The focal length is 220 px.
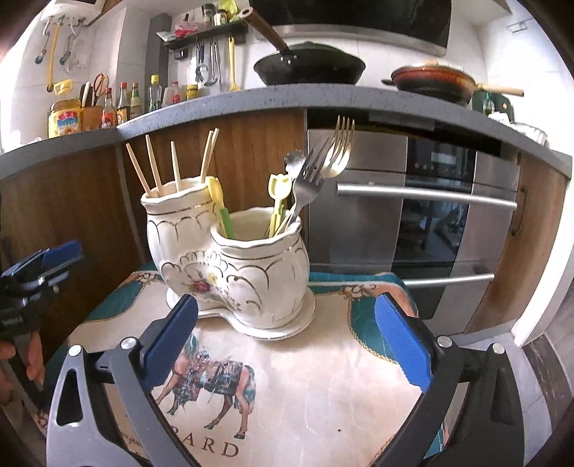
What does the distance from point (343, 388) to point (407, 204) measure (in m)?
0.38

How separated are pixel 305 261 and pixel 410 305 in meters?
0.17

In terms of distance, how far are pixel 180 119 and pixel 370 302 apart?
459 millimetres

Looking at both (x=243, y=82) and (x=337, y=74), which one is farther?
(x=243, y=82)

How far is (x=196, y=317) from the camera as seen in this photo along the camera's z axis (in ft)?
0.34

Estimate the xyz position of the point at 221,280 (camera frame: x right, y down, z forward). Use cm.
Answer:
(-5.4, 3.8, 18.2)

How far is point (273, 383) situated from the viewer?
16.6cm

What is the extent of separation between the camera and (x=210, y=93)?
820 mm

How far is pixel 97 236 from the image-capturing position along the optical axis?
38.5cm

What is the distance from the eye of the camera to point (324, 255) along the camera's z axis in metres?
0.49

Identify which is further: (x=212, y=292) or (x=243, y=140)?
(x=243, y=140)

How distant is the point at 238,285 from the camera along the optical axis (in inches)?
6.77

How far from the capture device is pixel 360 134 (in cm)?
36.7

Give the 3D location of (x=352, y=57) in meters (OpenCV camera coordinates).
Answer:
(0.190, -0.499, 0.448)

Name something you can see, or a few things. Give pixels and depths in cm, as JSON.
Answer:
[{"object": "cloth", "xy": [294, 395], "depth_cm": 15.2}, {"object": "grey counter", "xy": [251, 97], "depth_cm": 33.5}, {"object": "steel oven", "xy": [413, 216], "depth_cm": 41.9}, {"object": "gold fork", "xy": [341, 151], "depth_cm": 17.1}, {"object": "steel fork", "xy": [309, 180], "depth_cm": 18.5}, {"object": "white ceramic double holder", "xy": [230, 269], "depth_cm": 17.3}]

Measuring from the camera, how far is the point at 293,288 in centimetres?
18.6

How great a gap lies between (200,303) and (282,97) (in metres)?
0.34

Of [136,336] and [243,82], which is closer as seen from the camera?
[136,336]
